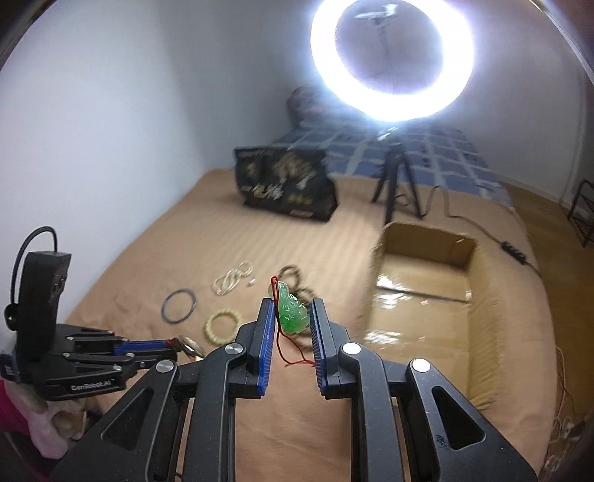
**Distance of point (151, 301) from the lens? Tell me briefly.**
367 millimetres or so.

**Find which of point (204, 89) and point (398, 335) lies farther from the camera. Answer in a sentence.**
My answer is point (204, 89).

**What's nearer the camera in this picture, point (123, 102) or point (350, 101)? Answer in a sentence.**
It looks like point (350, 101) is nearer.

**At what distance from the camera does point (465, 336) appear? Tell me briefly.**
Depth: 227 millimetres.

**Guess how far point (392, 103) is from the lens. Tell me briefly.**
288 millimetres, roughly.

